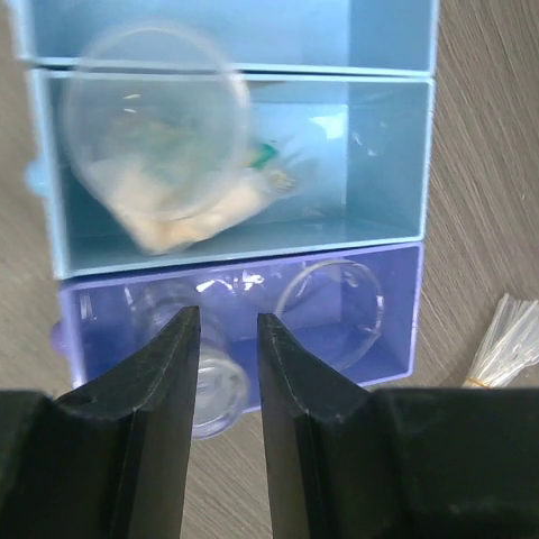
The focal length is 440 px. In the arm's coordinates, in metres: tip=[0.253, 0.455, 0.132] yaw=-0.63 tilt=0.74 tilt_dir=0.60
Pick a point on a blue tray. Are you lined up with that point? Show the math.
Blue tray: at (323, 36)
Going straight down, the gripper lands at: (172, 266)
Error right in the picture ≈ 0.085 m
Error up in the picture ≈ 0.128 m
Picture right, in the arm's axes = (cos(yaw), sin(yaw)) = (cos(-0.63), sin(-0.63)) = (0.808, -0.589)
Picture up, in the arm's axes = (-sin(yaw), cos(yaw)) = (0.589, 0.808)
Move = error right * picture right + error up * picture up = 0.085 * (0.808, -0.589) + 0.128 * (0.589, 0.808) = (0.144, 0.053) m
New position = tip + move = (0.253, 0.455) + (0.144, 0.053) = (0.397, 0.508) m
Length of the move = sqrt(0.144^2 + 0.053^2) = 0.153 m
Lined up (within 0.02 m)? 0.153 >= 0.02, so no
